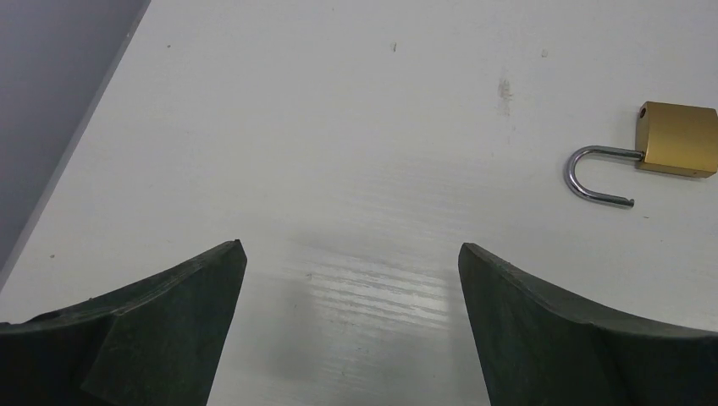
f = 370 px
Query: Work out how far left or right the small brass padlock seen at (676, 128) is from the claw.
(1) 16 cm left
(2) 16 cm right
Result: (2)
